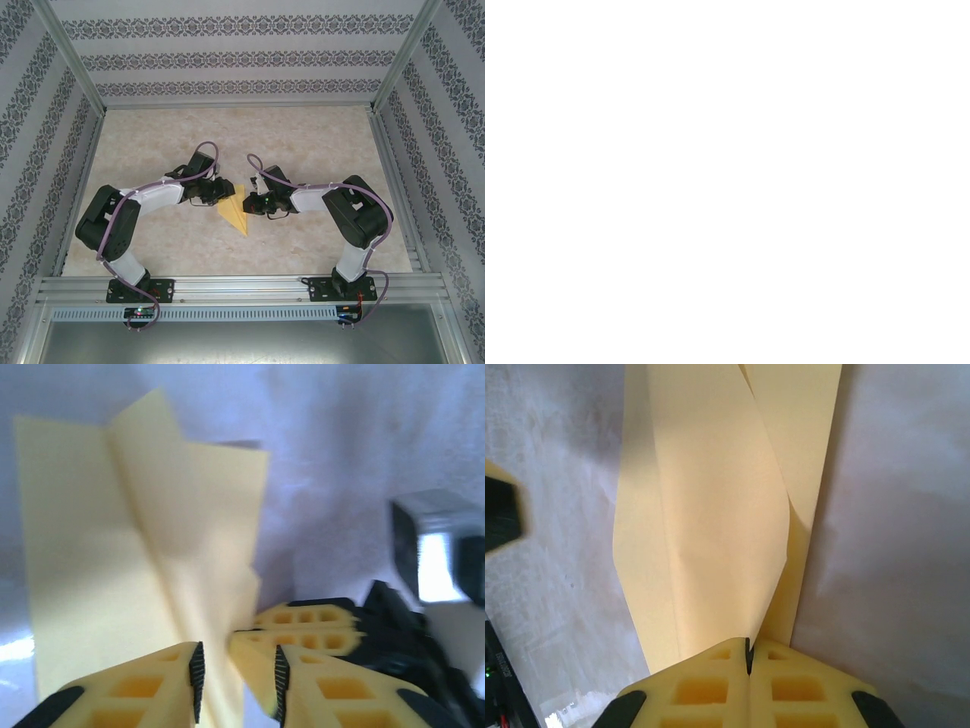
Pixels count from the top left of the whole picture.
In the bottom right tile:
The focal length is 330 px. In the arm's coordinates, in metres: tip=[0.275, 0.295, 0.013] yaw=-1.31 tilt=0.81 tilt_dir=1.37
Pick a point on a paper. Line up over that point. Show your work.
Paper: pixel (708, 497)
Where the gripper would land: (758, 652)
Gap right in the picture ~ -0.015 m
Gap up in the picture ~ 0.045 m
Picture right, in the arm's axes = (cos(yaw), sin(yaw)) = (cos(-1.31), sin(-1.31)) = (0.258, -0.966)
Picture up, in the arm's axes = (-sin(yaw), cos(yaw)) = (0.966, 0.258)
Move = gap right * picture right + gap up * picture up = -0.015 * (0.258, -0.966) + 0.045 * (0.966, 0.258) = (0.040, 0.026) m
Target = tip + move = (0.275, 0.295) + (0.040, 0.026) = (0.315, 0.321) m
Length of the move = sqrt(0.040**2 + 0.026**2) = 0.048 m
Lined up before moving (within 0.02 m)? 0.048 >= 0.02, so no
